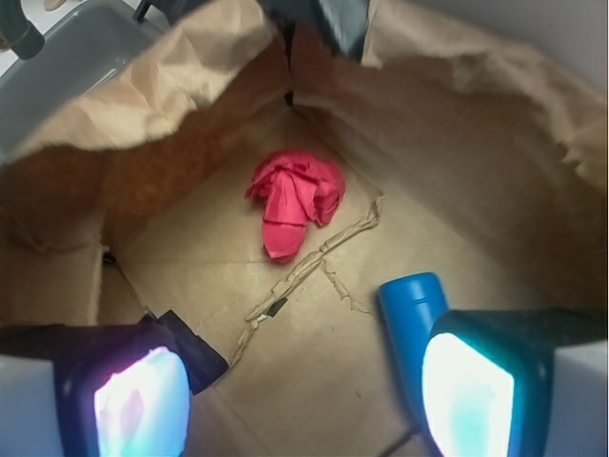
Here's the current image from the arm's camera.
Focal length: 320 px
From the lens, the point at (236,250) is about 20.2 centimetres away.
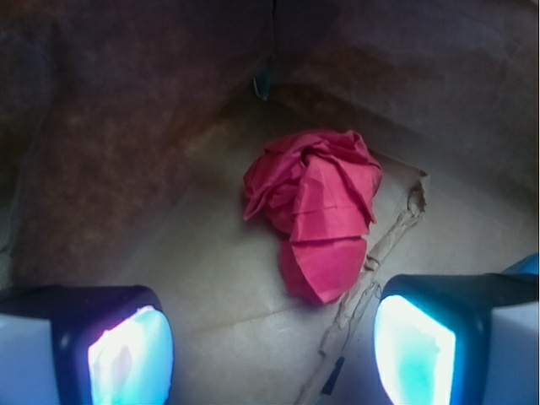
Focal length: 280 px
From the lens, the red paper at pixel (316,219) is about 8.9 centimetres away.
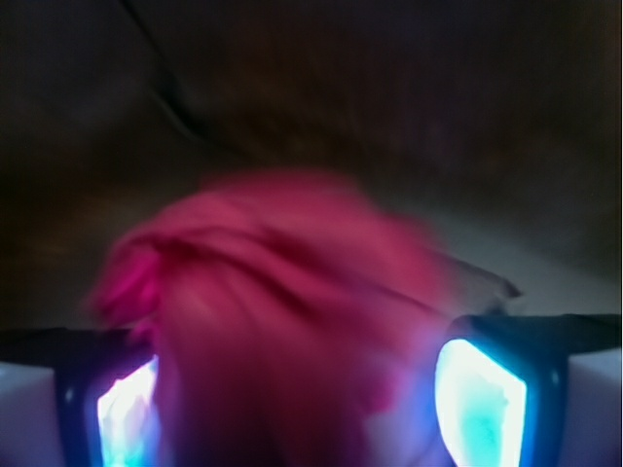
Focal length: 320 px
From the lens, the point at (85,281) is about 9.6 centimetres away.
